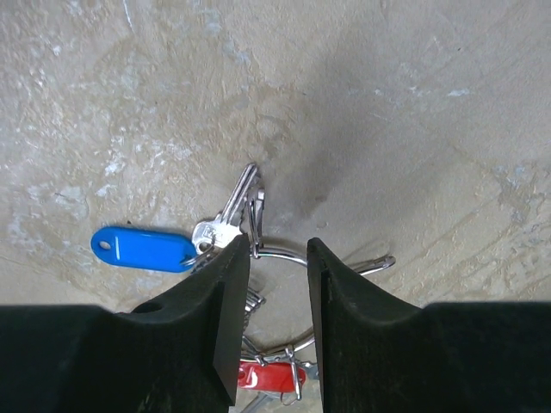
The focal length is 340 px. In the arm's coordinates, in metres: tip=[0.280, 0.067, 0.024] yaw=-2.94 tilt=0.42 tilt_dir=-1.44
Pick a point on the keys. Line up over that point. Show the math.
Keys: at (225, 219)
Where the gripper would land: (277, 229)
Gap right in the picture ~ -0.024 m
Gap up in the picture ~ 0.008 m
Picture right, in the arm's axes = (cos(yaw), sin(yaw)) = (cos(-2.94), sin(-2.94)) = (-0.980, -0.200)
Picture up, in the arm's axes = (-sin(yaw), cos(yaw)) = (0.200, -0.980)
Move = gap right * picture right + gap up * picture up = -0.024 * (-0.980, -0.200) + 0.008 * (0.200, -0.980) = (0.025, -0.003) m
New position = tip + move = (0.280, 0.067) + (0.025, -0.003) = (0.305, 0.064) m
Distance to move = sqrt(0.025**2 + (-0.003)**2) = 0.025 m
Lined up before moving (within 0.02 m)? 0.025 >= 0.02, so no
